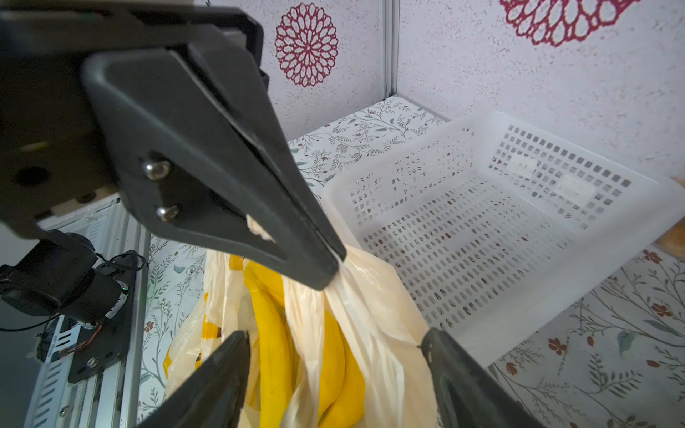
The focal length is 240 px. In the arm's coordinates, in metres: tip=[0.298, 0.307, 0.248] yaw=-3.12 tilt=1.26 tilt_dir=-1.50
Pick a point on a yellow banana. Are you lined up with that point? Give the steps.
Yellow banana: pixel (346, 411)
Where the gripper would land, going straight down: (343, 350)
Gap right in the image ≈ -0.026 m
Gap up in the image ≈ 0.008 m, ignoring height (the point only appears below the landing spot because of the viewpoint)
Image right, in the arm's axes = (cos(yaw), sin(yaw)) = (cos(-3.12), sin(-3.12)) = (-1.000, -0.022)
Image up, in the arm's axes = (-sin(yaw), cos(yaw)) = (0.022, -1.000)
Move = gap right × image right + gap up × image up = -0.026 × (-1.000, -0.022) + 0.008 × (0.022, -1.000) = (0.026, -0.007) m
Target = tip + move = (0.298, 0.307) + (0.026, -0.007) = (0.324, 0.300) m
Distance to move = √(0.026² + (-0.007)²) = 0.027 m
Lined up (within 0.02 m)? 0.027 ≥ 0.02, so no
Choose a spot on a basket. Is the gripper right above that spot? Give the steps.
Basket: pixel (503, 217)
Where the gripper would land, going straight down: (343, 350)
Gap right in the image ≈ 0.235 m
Gap up in the image ≈ 0.240 m
Image right, in the arm's axes = (cos(yaw), sin(yaw)) = (cos(-3.12), sin(-3.12)) = (-1.000, -0.022)
Image up, in the arm's axes = (-sin(yaw), cos(yaw)) = (0.022, -1.000)
Move = gap right × image right + gap up × image up = 0.235 × (-1.000, -0.022) + 0.240 × (0.022, -1.000) = (-0.230, -0.245) m
Target = tip + move = (0.298, 0.307) + (-0.230, -0.245) = (0.068, 0.062) m
Distance to move = √((-0.230)² + (-0.245)²) = 0.336 m
Lined up (within 0.02 m)? 0.336 ≥ 0.02, so no
